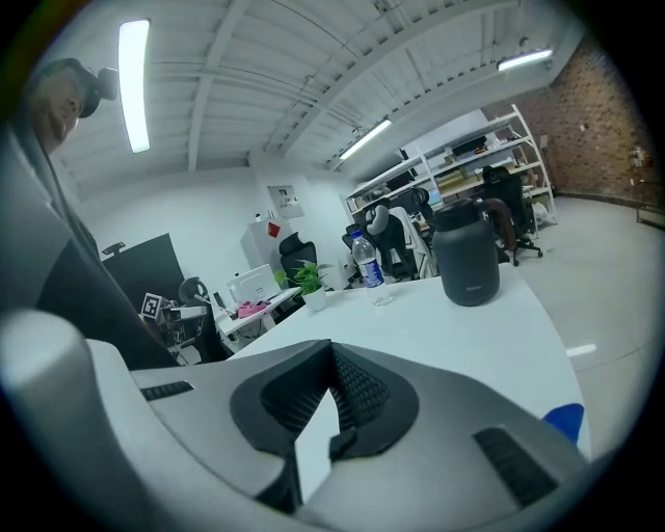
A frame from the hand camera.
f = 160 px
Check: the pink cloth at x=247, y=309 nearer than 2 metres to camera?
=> Yes
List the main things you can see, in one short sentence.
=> I can see a dark jug-like container, a clear bottle with a blue cap, a potted plant, white tables, office chairs, shelves, a monitor and a person in a cap.
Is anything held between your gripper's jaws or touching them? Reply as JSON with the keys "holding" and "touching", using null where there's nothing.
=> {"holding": null, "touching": null}
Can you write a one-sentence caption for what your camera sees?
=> A fisheye view over a gripper shows a white table in a bright office-like room with a brick wall.
